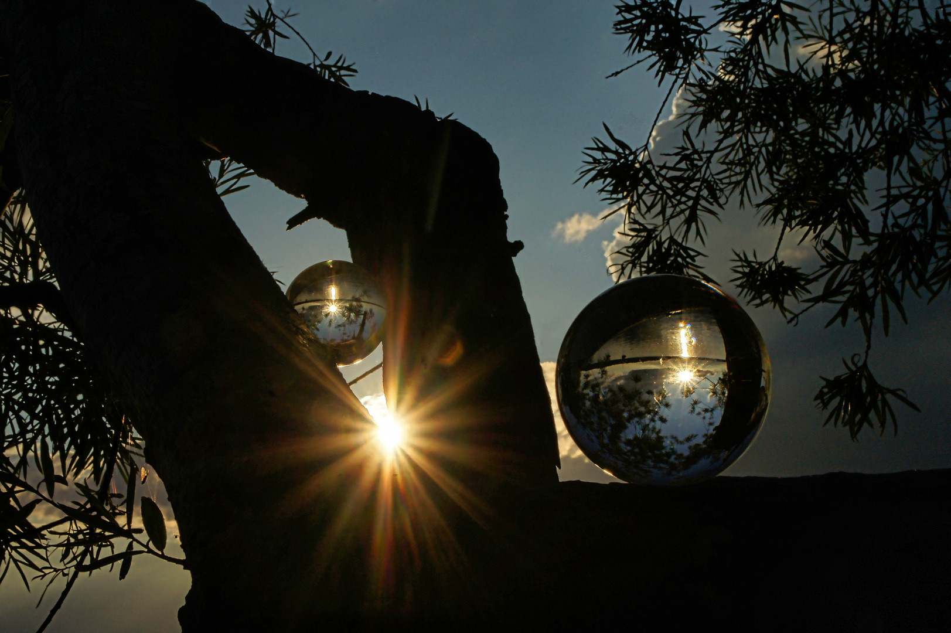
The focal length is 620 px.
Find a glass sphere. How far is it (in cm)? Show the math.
Pixel: (663, 380)
Edge pixels: (556, 382), (769, 380)
Size in pixels = √((769 − 556)² + (382 − 380)²) = 213 px
Actual size ≈ 8.0 cm
Depth = focal length × actual size ÷ size in pixels = 620 × 8.0 ÷ 213 = 23.3 cm
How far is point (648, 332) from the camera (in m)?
0.23
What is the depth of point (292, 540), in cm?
18.8
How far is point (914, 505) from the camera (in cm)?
16.6
